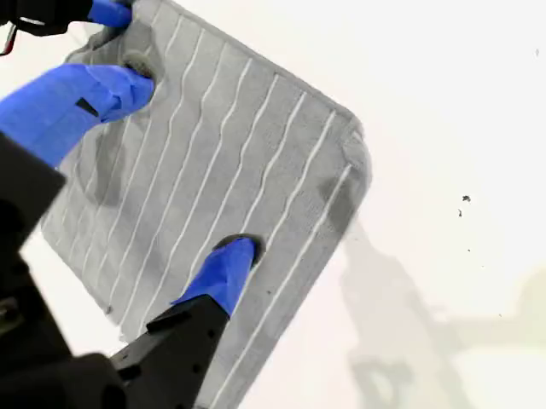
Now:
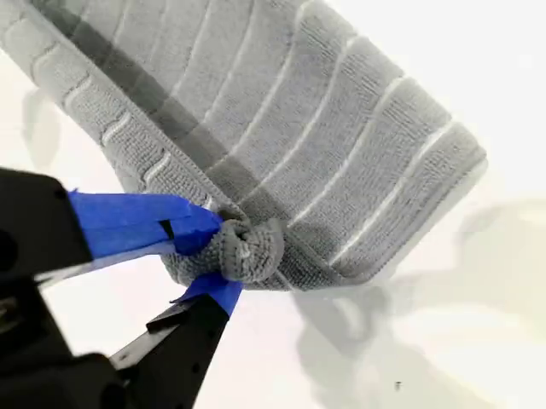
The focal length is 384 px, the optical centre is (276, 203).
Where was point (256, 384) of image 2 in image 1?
out of view
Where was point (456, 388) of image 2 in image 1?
out of view
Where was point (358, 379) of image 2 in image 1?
out of view
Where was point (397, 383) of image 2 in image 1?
out of view
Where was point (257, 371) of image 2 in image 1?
out of view
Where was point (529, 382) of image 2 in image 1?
out of view
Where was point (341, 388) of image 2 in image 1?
out of view
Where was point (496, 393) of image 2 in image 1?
out of view
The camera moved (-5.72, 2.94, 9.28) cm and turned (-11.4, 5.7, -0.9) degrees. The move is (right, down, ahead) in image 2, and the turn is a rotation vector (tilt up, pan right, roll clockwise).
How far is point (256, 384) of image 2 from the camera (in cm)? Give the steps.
Match in image 1: out of view, so can't triangulate
Depth ≈ 22.9 cm
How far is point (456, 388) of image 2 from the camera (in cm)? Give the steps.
Match in image 1: out of view, so can't triangulate
Depth ≈ 18.0 cm
